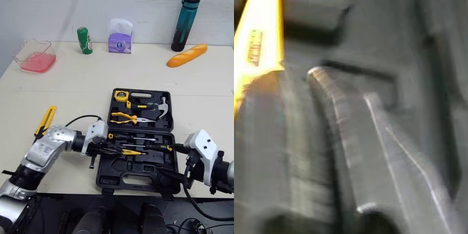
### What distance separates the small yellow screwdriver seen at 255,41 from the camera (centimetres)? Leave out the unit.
10.2

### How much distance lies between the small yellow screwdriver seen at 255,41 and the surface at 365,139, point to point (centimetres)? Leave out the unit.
4.9

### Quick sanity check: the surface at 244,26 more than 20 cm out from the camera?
No.

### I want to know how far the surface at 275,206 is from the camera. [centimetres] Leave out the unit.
5.6

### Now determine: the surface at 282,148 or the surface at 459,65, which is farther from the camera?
surface at 459,65

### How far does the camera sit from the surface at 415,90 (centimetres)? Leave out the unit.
12.6

